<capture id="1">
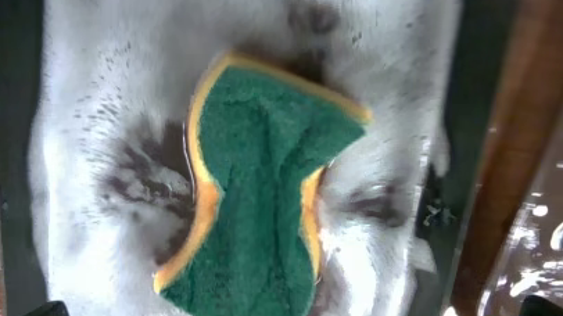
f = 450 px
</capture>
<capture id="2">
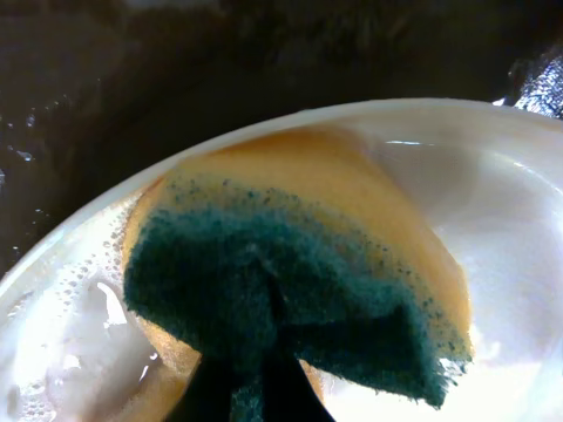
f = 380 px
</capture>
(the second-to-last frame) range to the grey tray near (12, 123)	19.7 centimeters
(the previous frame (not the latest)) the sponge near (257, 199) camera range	19.0 centimeters
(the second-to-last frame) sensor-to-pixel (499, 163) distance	22.5 centimeters
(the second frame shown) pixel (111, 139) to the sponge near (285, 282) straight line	4.6 centimeters
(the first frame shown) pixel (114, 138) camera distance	20.5 centimeters
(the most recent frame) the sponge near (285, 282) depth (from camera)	8.0 centimeters
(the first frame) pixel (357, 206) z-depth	21.9 centimeters
